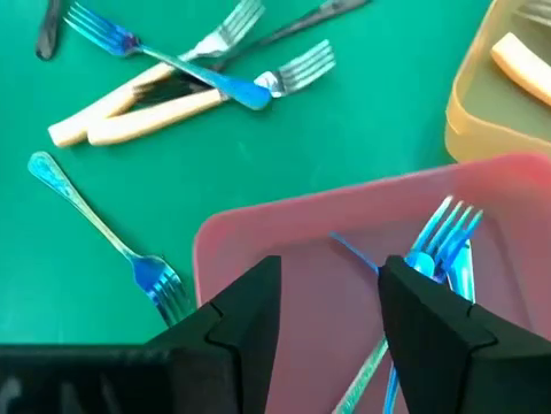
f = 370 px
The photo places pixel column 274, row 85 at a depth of 29 centimetres.
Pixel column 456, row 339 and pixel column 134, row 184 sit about 28 centimetres from each other.
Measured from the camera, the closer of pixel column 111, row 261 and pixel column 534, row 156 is pixel column 534, row 156.
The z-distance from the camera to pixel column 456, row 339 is 6 centimetres.
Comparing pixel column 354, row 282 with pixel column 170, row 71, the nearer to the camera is pixel column 354, row 282.
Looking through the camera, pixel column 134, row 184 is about 30 centimetres away.
